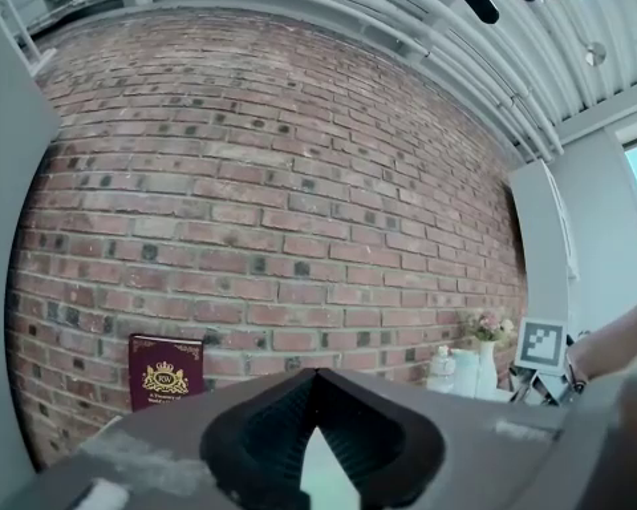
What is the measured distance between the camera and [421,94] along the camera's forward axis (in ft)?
2.931

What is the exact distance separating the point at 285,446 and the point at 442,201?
89.1 centimetres

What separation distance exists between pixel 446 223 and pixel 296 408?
0.837 meters

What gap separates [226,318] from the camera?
403 millimetres

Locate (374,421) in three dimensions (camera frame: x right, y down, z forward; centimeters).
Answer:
(2.1, 6.1, 5.8)

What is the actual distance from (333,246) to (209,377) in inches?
17.27

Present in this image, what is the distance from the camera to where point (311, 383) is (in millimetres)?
91

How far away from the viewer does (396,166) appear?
0.668m

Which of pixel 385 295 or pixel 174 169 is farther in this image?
pixel 385 295

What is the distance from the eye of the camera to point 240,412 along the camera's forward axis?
0.180ft

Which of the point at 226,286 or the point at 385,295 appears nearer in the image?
the point at 226,286

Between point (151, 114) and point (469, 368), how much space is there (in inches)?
47.50

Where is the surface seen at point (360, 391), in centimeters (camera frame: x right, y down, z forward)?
(1.8, 5.8, 7.5)

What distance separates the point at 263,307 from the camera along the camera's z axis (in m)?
0.435

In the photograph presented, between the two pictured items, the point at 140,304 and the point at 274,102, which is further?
the point at 274,102

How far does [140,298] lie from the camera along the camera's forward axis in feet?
1.126

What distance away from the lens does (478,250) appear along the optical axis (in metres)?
0.770

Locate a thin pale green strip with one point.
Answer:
(329, 506)
